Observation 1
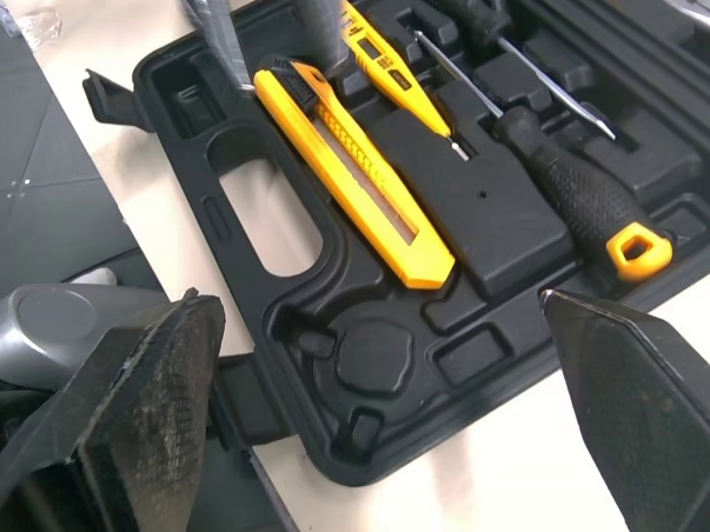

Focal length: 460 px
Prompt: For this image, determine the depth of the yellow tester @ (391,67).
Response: It's 0.219 m away.

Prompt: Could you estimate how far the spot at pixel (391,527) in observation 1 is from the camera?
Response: Roughly 0.161 m from the viewpoint.

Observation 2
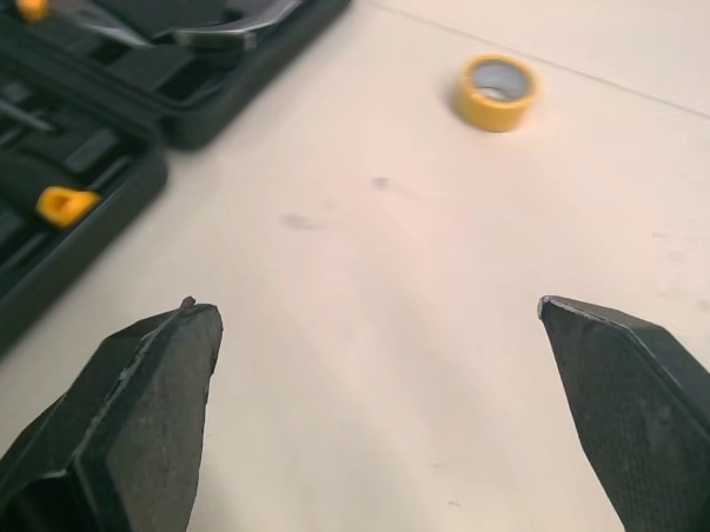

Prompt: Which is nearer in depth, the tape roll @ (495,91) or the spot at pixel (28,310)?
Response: The spot at pixel (28,310) is closer.

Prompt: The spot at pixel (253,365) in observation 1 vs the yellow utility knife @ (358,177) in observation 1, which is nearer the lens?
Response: The spot at pixel (253,365) in observation 1 is closer to the camera.

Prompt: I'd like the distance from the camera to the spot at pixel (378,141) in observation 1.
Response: Depth: 0.201 m.

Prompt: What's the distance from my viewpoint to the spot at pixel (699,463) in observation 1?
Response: 0.057 m, roughly.

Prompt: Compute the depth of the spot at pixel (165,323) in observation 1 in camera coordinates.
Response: It's roughly 0.074 m from the lens.

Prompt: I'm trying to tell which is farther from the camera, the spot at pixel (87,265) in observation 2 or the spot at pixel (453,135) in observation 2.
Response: It's the spot at pixel (453,135) in observation 2.

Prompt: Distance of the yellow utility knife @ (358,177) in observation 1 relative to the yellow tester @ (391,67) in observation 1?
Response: My estimate is 0.061 m.

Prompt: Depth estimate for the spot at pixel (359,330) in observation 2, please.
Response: The camera is 0.198 m from the spot at pixel (359,330) in observation 2.

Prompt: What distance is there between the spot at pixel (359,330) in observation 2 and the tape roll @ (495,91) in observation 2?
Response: Approximately 0.169 m.

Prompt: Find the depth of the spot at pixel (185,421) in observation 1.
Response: Looks like 0.074 m.

